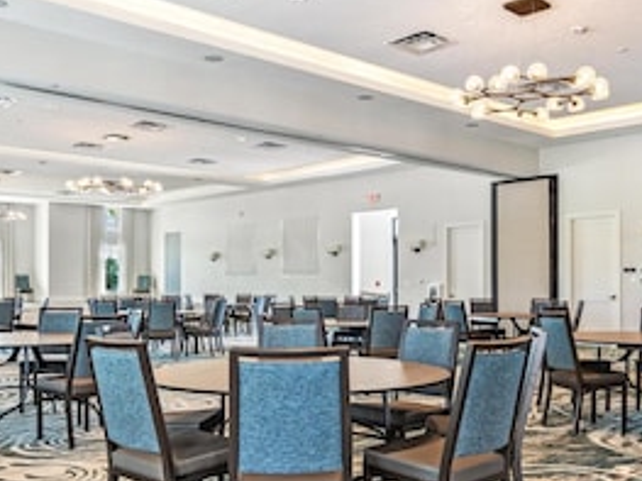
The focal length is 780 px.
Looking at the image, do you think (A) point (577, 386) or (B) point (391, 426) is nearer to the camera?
(B) point (391, 426)

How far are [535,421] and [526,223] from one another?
7339mm

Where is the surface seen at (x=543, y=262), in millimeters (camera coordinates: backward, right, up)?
(-12752, 3664, -390)

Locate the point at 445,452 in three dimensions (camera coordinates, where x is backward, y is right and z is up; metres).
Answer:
(-2.76, 0.45, -0.77)

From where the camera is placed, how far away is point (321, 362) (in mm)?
2540

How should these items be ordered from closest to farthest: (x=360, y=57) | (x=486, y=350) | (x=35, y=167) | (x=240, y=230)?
(x=486, y=350) < (x=360, y=57) < (x=35, y=167) < (x=240, y=230)

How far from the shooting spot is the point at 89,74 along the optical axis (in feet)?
25.0

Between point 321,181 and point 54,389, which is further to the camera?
point 321,181

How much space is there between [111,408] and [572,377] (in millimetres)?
3610

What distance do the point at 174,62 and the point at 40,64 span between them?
1392 millimetres

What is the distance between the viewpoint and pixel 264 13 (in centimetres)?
727

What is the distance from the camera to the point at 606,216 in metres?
12.1

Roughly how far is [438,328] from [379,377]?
1.21 meters

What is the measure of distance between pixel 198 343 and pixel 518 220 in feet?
19.3

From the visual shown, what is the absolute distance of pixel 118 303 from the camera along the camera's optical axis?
12275mm

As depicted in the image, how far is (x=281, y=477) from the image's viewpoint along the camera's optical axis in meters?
2.63

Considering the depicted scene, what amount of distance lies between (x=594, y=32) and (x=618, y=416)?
372cm

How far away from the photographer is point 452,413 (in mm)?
2783

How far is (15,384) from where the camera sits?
8350 millimetres

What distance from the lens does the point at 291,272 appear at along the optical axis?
17545 millimetres

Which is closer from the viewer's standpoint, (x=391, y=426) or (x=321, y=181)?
(x=391, y=426)

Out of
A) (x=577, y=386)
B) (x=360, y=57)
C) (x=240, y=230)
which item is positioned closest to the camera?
(x=577, y=386)

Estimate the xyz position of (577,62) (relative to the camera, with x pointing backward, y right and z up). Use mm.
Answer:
(-8634, 2800, 1913)
